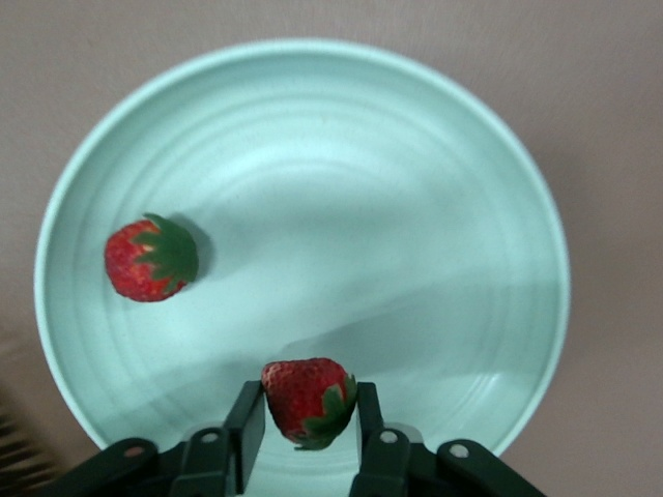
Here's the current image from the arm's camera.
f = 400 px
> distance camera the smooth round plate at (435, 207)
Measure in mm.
162 mm
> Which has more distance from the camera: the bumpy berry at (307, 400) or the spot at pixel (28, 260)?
the spot at pixel (28, 260)
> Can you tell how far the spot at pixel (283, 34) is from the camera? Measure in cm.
14.9 cm
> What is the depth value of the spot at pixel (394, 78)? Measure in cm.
13.4 cm
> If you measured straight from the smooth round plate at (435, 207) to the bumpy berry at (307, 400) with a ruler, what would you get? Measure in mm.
89 mm
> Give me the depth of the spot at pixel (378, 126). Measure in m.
0.152 m
